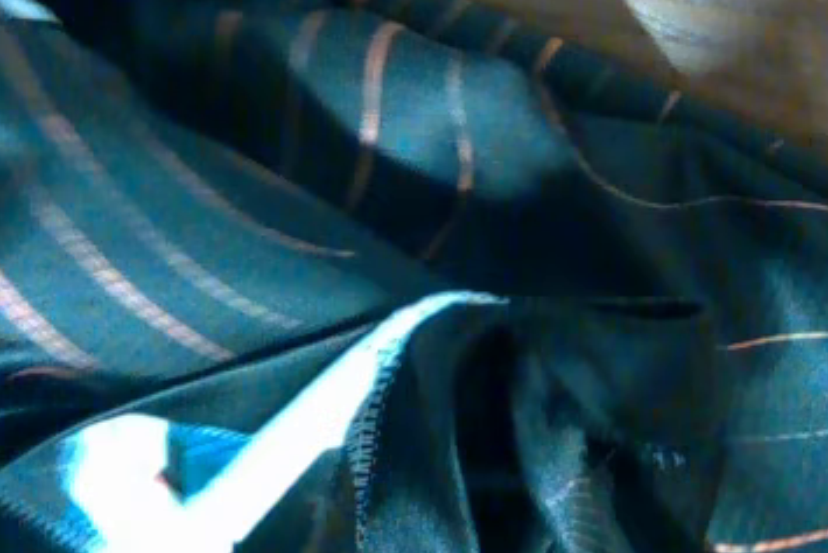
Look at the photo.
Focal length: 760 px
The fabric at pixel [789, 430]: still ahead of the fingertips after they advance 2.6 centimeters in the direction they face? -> no
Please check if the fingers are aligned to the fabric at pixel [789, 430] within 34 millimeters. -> no
